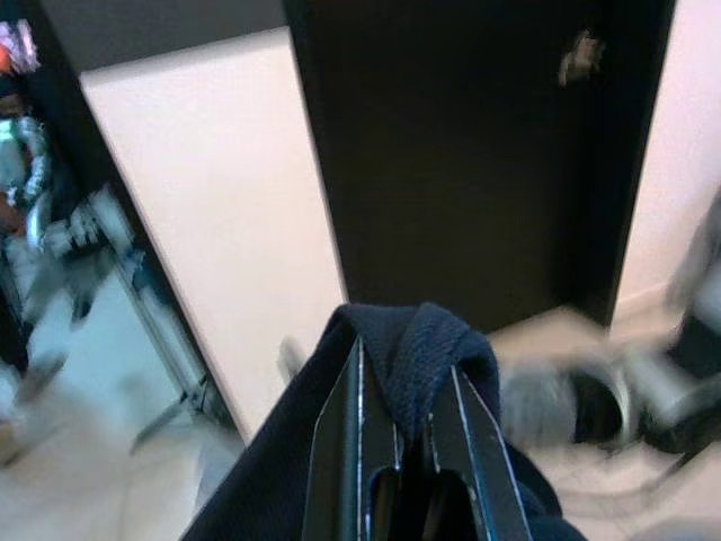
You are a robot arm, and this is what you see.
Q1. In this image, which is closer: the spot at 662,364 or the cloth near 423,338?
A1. The cloth near 423,338, by the look of it.

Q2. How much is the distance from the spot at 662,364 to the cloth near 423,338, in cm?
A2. The distance is about 29.5cm.

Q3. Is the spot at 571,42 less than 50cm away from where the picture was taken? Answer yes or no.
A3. No.

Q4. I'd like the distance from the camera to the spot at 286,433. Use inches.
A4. Estimated at 4.2in.

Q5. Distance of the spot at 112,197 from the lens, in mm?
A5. 775mm from the camera.

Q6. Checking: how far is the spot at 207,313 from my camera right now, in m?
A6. The depth is 0.897m.

